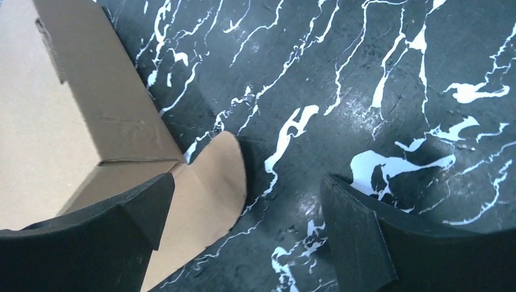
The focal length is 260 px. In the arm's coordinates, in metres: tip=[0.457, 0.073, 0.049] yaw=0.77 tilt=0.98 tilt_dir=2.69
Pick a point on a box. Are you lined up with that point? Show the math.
Box: pixel (86, 141)
Spot straight below the gripper: (265, 176)
Error right in the image ~ -0.079 m
Error up in the image ~ 0.022 m
Image right, in the arm's axes = (cos(yaw), sin(yaw)) = (cos(0.77), sin(0.77)) = (0.718, 0.696)
Image up, in the arm's axes = (-sin(yaw), cos(yaw)) = (-0.696, 0.718)
Move = error right * image right + error up * image up = -0.079 * (0.718, 0.696) + 0.022 * (-0.696, 0.718) = (-0.072, -0.039) m
Target = tip + move = (0.457, 0.073) + (-0.072, -0.039) = (0.385, 0.034) m
Distance to move = sqrt((-0.072)**2 + (-0.039)**2) = 0.082 m
Lined up (within 0.02 m)? 0.082 >= 0.02, so no
